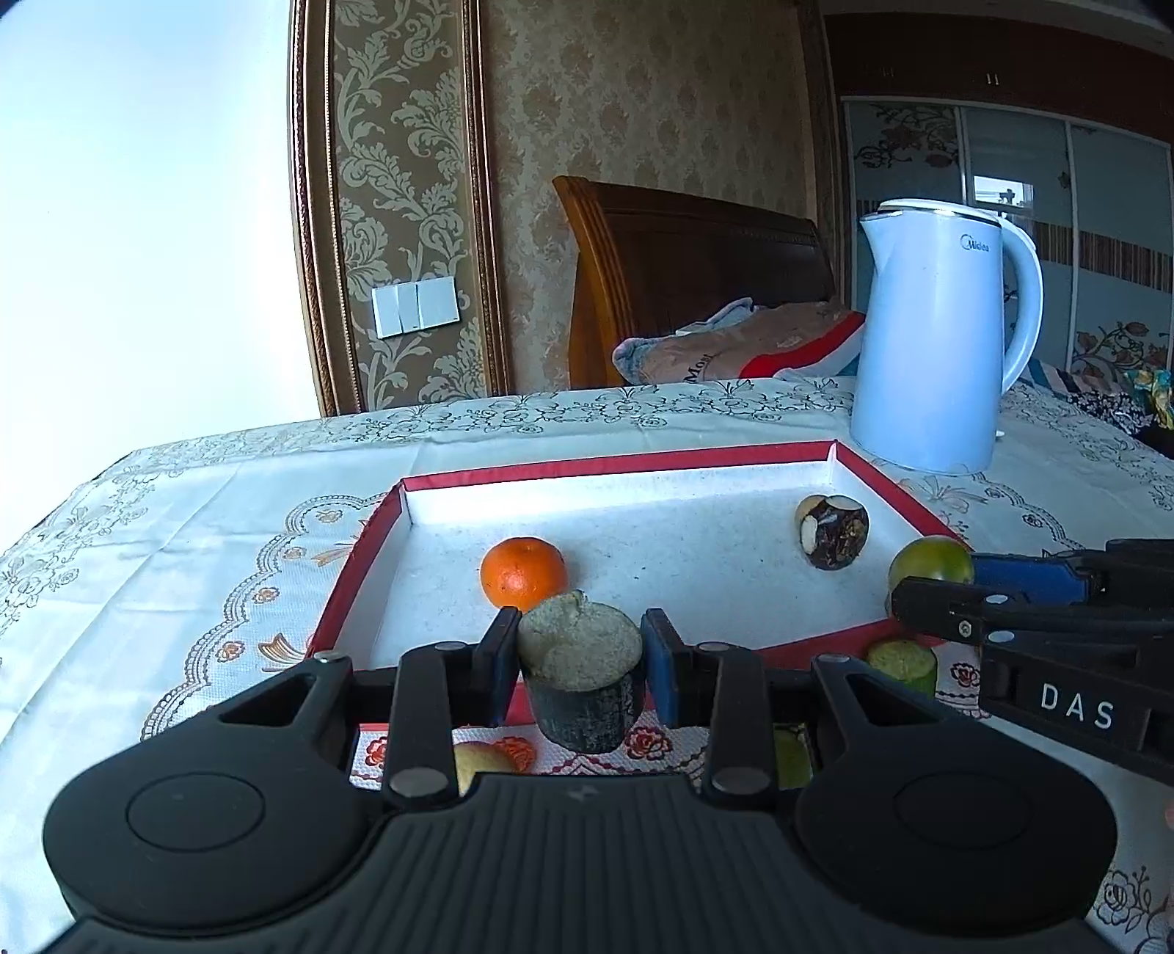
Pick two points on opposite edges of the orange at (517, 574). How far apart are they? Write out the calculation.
Physical span ≈ 4.2 cm
Opposite edges: (484, 591), (559, 553)
Apparent span = sqrt((559 - 484)^2 + (591 - 553)^2) = 84 px
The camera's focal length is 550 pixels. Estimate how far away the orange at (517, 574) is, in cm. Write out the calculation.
Distance = focal length * physical span / apparent span = 550 * 4.2 / 84 = 27.5 cm
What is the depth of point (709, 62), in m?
1.505
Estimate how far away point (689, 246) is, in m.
1.466
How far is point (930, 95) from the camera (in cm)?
226.4
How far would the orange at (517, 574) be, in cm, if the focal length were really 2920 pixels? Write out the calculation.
Distance = focal length * physical span / apparent span = 2920 * 4.2 / 84 = 146.0 cm
